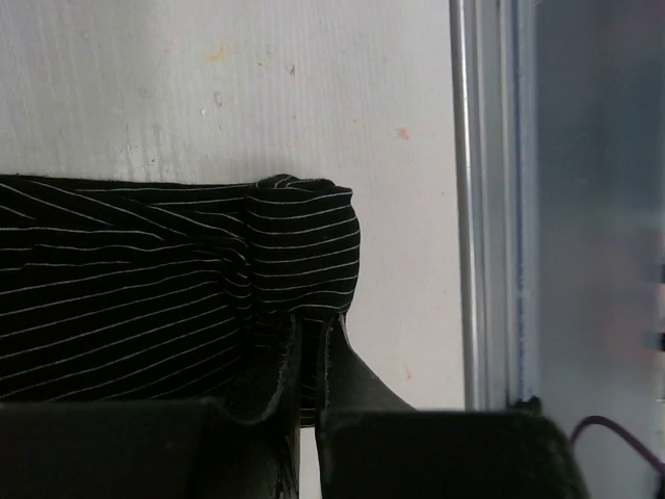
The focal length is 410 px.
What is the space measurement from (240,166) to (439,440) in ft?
0.438

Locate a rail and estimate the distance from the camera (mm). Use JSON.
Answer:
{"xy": [483, 208], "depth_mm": 261}

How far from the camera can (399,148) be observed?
0.207 metres

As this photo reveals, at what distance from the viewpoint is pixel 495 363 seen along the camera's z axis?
28.5 centimetres

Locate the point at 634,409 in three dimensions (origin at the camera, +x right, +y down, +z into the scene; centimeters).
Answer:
(40.3, 21.3, 54.7)

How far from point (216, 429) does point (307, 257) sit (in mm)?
110

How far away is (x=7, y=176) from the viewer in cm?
10.4

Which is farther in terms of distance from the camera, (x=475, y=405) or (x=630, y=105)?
(x=630, y=105)

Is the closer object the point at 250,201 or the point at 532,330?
the point at 250,201

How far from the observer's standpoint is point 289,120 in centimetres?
16.2

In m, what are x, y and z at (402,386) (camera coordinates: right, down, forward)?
(0.035, 0.073, 0.222)

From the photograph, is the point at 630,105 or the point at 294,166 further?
the point at 630,105

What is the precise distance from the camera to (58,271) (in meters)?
0.113

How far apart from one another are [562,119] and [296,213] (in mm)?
283

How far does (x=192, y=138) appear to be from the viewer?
0.448 feet

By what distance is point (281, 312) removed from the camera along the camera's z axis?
0.146 m

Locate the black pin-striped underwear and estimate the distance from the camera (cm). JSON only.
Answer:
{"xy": [145, 281], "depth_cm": 12.8}

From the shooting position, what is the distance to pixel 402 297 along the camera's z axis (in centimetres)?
21.7

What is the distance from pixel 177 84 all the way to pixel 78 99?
0.098ft
